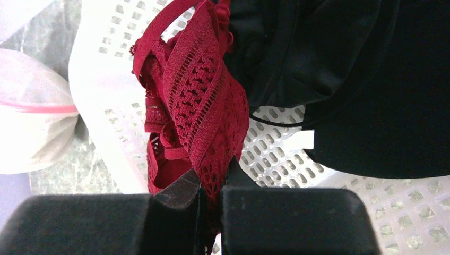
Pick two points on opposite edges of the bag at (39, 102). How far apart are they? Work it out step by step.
True size ~ 17.6 cm
Edge pixels: (39, 61), (39, 169)
Apparent size = 169 - 61 = 108 px
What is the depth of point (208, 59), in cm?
9.6
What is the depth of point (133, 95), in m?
0.225
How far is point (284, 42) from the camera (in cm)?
16.5
